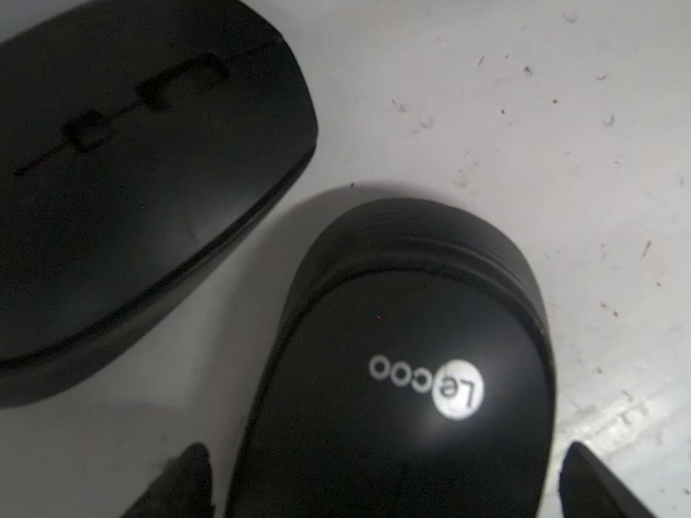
sideways move to the black mouse located at 404,408 - 0.004 m to the right
the black mouse located at 404,408 z-depth - 0.076 m
fingers-to-black mouse located at 404,408 vertical offset, tool frame - 0.025 m up
